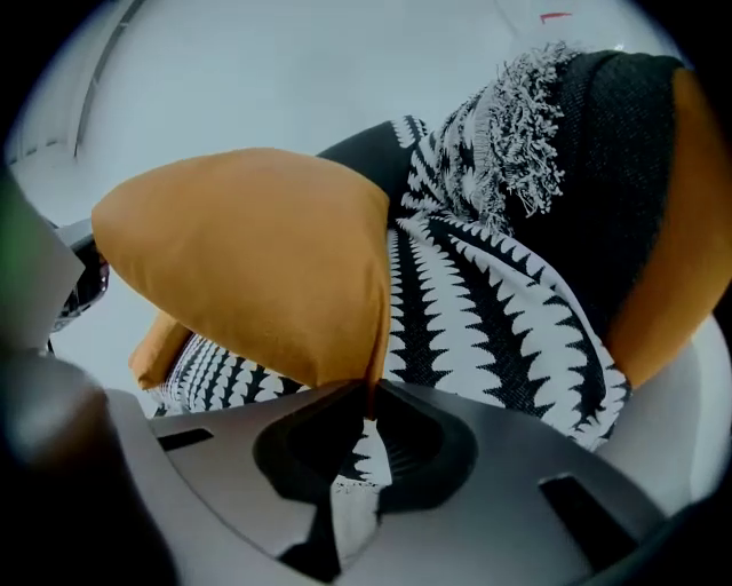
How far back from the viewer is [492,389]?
0.297 ft

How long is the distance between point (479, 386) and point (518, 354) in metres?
0.036

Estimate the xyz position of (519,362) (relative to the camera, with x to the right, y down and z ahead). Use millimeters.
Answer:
(102, 45, 91)

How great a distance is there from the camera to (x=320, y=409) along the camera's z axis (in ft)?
0.225

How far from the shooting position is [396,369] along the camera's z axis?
0.459 ft

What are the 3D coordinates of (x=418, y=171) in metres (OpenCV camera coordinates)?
(0.124, -0.314, 0.373)

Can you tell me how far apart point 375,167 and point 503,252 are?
0.436 meters

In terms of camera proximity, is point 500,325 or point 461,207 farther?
point 461,207

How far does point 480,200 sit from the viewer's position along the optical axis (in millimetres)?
164

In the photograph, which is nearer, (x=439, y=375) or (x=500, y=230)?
(x=439, y=375)

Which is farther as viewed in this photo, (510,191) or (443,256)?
(443,256)

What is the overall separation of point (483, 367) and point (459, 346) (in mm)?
26

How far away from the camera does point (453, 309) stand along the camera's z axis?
153 mm

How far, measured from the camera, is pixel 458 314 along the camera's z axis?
14.8 cm

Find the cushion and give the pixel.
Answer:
(252,258)

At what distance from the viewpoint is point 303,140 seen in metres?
0.437

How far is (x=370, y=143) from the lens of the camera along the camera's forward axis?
0.396 metres

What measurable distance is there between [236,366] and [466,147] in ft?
1.575
